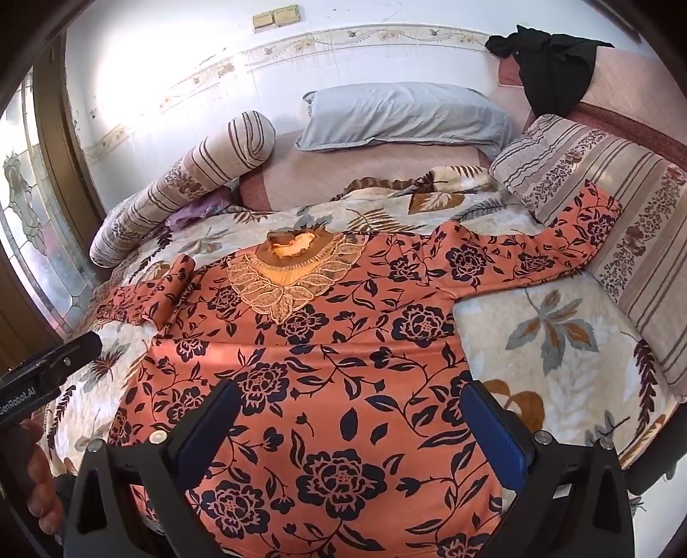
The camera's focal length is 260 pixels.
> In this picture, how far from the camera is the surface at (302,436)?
Approx. 23.7 centimetres
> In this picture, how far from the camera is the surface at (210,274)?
Approx. 49.0 centimetres
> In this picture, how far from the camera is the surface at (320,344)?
Approx. 29.8 centimetres
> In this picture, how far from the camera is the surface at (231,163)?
Approx. 54.8 centimetres
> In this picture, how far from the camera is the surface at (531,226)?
Approx. 46.1 centimetres
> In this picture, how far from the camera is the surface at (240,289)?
Approx. 44.0 centimetres
